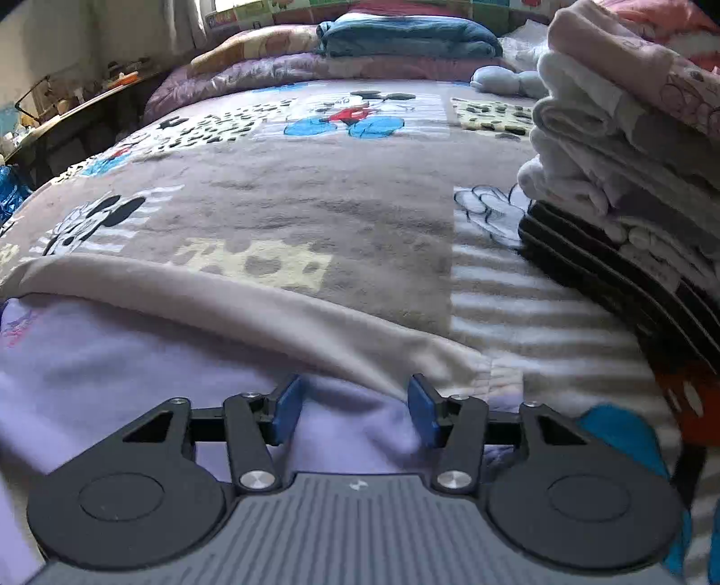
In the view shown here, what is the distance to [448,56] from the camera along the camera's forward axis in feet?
2.455

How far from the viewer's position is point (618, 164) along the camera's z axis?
129 mm

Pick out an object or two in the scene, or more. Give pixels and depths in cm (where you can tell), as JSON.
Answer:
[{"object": "cluttered table", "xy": [69, 116]}, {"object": "blanket", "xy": [360, 188], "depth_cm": 28.1}]

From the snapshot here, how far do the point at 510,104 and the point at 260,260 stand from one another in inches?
23.72

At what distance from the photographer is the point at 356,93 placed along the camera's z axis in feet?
2.050

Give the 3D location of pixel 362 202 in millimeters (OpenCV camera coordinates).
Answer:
(5, -82, 264)

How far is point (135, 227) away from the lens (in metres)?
0.286

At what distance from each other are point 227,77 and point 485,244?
44.43 inches

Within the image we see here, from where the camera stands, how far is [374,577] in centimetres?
3.5

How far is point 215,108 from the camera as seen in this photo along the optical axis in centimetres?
74.2

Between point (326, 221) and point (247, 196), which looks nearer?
point (326, 221)

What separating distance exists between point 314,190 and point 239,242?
0.087 metres

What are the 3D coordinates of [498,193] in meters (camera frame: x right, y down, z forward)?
(0.124, -0.097, 0.263)

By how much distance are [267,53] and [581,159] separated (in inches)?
45.44

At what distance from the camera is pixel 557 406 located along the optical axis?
13.0 centimetres

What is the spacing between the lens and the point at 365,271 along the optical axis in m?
0.207

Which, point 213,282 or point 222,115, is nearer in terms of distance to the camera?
point 213,282

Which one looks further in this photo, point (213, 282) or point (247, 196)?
point (247, 196)
